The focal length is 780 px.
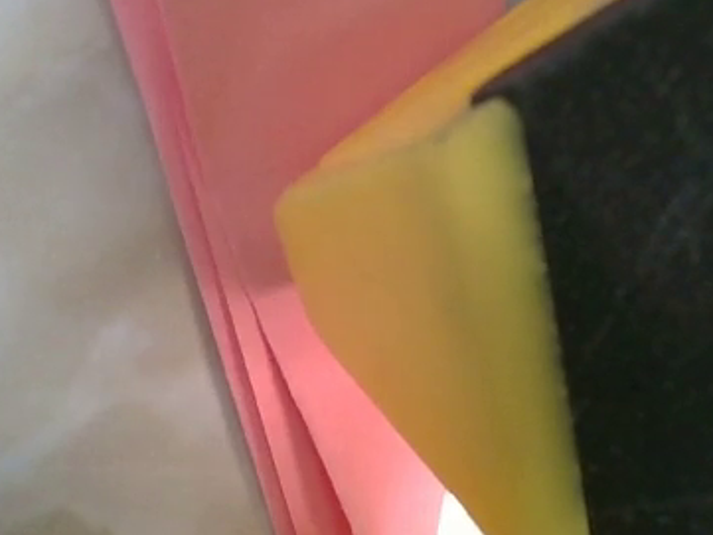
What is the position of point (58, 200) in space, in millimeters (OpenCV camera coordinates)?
(-29, -6, 77)

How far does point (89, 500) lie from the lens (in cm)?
7.8

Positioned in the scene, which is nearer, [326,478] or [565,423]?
[565,423]

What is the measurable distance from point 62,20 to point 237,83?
0.02 m

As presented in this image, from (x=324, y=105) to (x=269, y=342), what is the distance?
0.091 ft

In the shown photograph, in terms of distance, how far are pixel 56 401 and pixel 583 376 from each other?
0.177ft

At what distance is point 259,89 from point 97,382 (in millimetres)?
36

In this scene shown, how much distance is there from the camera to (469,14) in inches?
3.83

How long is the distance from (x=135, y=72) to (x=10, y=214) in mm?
19

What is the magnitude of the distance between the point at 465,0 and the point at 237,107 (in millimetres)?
32

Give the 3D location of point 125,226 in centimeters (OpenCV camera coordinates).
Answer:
(-2.3, -0.4, 8.0)

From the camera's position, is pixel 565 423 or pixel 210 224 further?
pixel 210 224

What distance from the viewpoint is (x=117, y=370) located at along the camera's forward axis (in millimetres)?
79

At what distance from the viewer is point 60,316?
0.08 meters

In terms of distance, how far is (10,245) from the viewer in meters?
0.07

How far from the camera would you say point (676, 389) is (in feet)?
0.14

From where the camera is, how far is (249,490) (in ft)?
0.28

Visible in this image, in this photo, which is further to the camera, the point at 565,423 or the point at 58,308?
the point at 58,308

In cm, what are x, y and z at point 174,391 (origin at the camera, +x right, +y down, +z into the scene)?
(-1.9, 1.3, 8.2)

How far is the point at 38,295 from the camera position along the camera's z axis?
7.6 cm

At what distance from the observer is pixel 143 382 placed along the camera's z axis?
80 millimetres
